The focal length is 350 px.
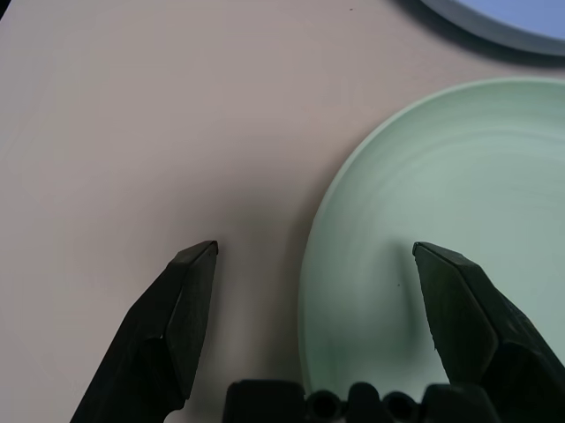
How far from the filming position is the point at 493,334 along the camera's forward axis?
0.072 meters

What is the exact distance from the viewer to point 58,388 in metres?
0.121

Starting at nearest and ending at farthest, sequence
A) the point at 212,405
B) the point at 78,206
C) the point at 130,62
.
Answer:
1. the point at 212,405
2. the point at 78,206
3. the point at 130,62

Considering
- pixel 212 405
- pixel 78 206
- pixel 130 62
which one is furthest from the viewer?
pixel 130 62

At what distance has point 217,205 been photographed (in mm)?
143

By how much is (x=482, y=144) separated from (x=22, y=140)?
206mm

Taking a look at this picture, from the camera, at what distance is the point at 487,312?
7.7 cm

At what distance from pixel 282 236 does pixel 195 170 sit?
0.154 feet

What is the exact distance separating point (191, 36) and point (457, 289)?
0.163m

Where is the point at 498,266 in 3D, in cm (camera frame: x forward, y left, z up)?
(13.8, -8.7, -2.1)

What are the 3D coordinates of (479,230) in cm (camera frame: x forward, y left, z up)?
(14.3, -8.2, -0.7)

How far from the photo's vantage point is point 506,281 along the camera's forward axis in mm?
136

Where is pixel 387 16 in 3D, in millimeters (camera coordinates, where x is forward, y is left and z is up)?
(176, -55, 103)

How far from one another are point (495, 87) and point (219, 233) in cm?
13.4

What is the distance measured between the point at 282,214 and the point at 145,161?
0.064 m

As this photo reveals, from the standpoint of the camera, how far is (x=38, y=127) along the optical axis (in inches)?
6.05

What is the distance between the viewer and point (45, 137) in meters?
0.152

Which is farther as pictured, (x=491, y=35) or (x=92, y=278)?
(x=491, y=35)

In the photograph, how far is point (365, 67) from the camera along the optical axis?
6.55 inches

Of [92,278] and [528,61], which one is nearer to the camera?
[92,278]

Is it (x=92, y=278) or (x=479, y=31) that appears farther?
(x=479, y=31)

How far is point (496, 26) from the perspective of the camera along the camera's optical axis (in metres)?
0.160

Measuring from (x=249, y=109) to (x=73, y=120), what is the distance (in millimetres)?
80
